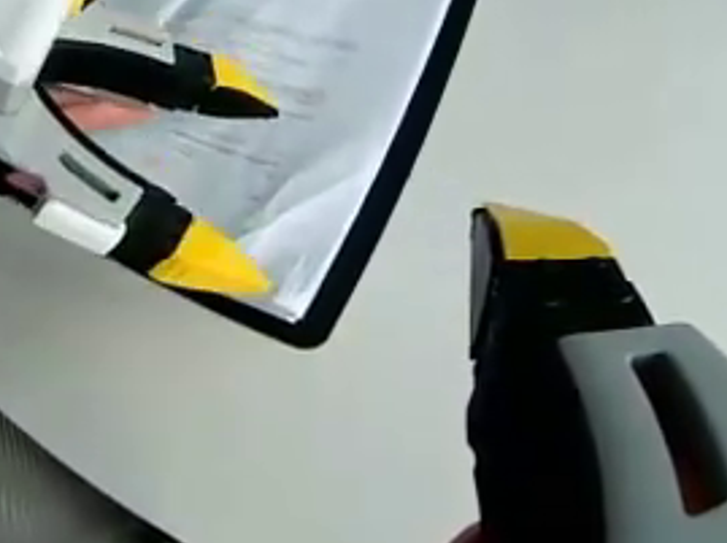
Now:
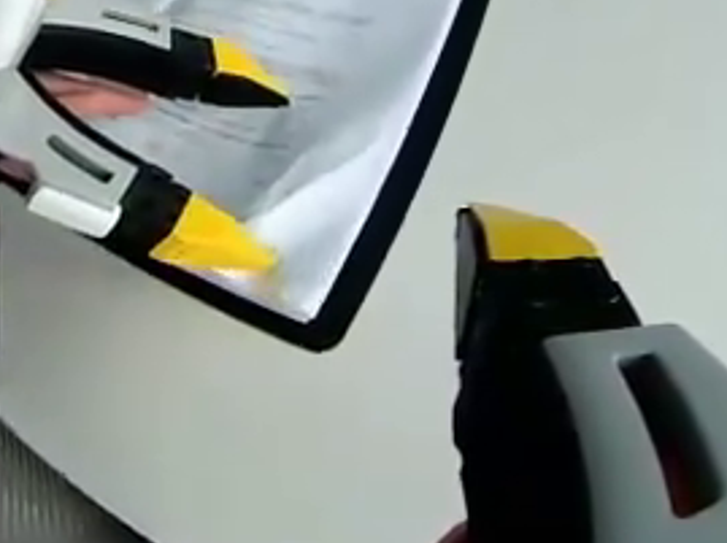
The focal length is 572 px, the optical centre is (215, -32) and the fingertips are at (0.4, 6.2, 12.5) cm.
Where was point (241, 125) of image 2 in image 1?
[234, 138]
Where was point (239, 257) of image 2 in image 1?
[234, 277]
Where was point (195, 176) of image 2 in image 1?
[194, 196]
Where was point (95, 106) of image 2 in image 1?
[98, 118]
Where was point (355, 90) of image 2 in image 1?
[340, 114]
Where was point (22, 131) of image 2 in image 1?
[34, 144]
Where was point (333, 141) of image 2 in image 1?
[320, 167]
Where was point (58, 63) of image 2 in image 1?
[67, 76]
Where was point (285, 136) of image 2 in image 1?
[275, 153]
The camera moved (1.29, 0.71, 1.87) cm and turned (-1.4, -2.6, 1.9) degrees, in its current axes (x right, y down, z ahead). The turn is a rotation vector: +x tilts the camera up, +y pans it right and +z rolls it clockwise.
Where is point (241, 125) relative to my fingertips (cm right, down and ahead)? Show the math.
Same point in image 1: (234, 138)
Lens distortion: small
Corrected for the turn = (234, 138) rotated by (1.4, 2.6, -1.9) degrees = (265, 122)
Shift in x = 265 − 241 = 24 px
Pixels from centre = 265 − 215 = 50 px
Depth = (focal length × move right − pixels from centre × move ahead) / shift = (572 × 1.29 − 50 × 1.87) / 24 = (737.88 − 93.5) / 24 = 644.38 / 24 = 26.8 cm
Right of the camera ≈ 1.3 cm
Down from the camera ≈ 7.6 cm
From the fingertips = (right, down, depth) − fingertips = (1.3, 7.6, 26.8) − (0.4, 6.2, 12.5) = (0.9, 1.4, 14.3) cm
Is that point where the fingertips would close? no
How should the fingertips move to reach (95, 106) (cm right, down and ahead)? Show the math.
Same point in image 1: (98, 118)
Lens distortion: small
Corrected for the turn = (98, 118) rotated by (1.4, 2.6, -1.9) degrees = (130, 105)
Shift in x = 130 − 95 = 35 px
Pixels from centre = 130 − 215 = -85 px
Depth = (focal length × move right − pixels from centre × move ahead) / shift = (572 × 1.29 − (-85) × 1.87) / 35 = (737.88 − (-158.95)) / 35 = 896.83 / 35 = 25.6 cm
Right of the camera ≈ -5.6 cm
Down from the camera ≈ 6.4 cm
From the fingertips = (right, down, depth) − fingertips = (-5.6, 6.4, 25.6) − (0.4, 6.2, 12.5) = (-6.0, 0.2, 13.1) cm
Is that point where the fingertips would close? no
